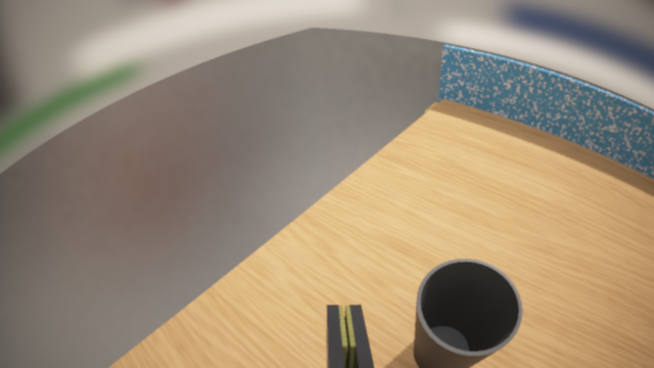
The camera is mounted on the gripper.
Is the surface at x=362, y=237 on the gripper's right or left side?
Right

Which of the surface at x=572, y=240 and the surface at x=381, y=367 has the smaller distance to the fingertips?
The surface at x=381, y=367

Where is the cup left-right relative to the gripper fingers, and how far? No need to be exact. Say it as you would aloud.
Twelve centimetres to the right

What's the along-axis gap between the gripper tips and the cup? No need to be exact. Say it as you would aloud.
Ten centimetres

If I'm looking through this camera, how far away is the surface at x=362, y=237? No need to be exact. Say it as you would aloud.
Thirty-seven centimetres

